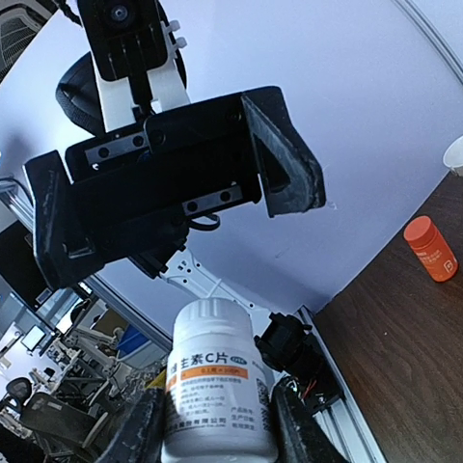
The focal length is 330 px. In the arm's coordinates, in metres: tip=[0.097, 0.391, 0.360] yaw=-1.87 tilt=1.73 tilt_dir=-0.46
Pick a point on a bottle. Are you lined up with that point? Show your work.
Bottle: at (218, 422)
Where the gripper would land if it went straight down: (223, 404)
Error right in the picture ≈ 0.007 m
Error up in the picture ≈ -0.018 m
Picture right, in the arm's axes = (cos(yaw), sin(yaw)) = (cos(-1.87), sin(-1.87)) = (-0.295, -0.956)
Picture up, in the arm's axes = (-sin(yaw), cos(yaw)) = (0.956, -0.295)
Move = error right · picture right + error up · picture up = 0.007 · (-0.295, -0.956) + (-0.018) · (0.956, -0.295) = (-0.019, -0.001) m
Goal = tip + move = (0.097, 0.391) + (-0.019, -0.001) = (0.078, 0.390) m
Distance to move = √((-0.019)² + (-0.001)²) = 0.019 m
Lined up (within 0.02 m)? 0.019 < 0.02, so yes
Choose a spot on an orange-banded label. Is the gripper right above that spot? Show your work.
Orange-banded label: at (216, 370)
Where the gripper would land if it went straight down: (223, 404)
Error right in the picture ≈ 0.010 m, ignoring height (the point only appears left of the landing spot because of the viewpoint)
Error up in the picture ≈ -0.003 m
Picture right, in the arm's axes = (cos(yaw), sin(yaw)) = (cos(-1.87), sin(-1.87)) = (-0.295, -0.956)
Picture up, in the arm's axes = (-sin(yaw), cos(yaw)) = (0.956, -0.295)
Move = error right · picture right + error up · picture up = 0.010 · (-0.295, -0.956) + (-0.003) · (0.956, -0.295) = (-0.006, -0.009) m
Goal = tip + move = (0.097, 0.391) + (-0.006, -0.009) = (0.091, 0.382) m
Distance to move = √((-0.006)² + (-0.009)²) = 0.011 m
Lined up (within 0.02 m)? 0.011 < 0.02, so yes
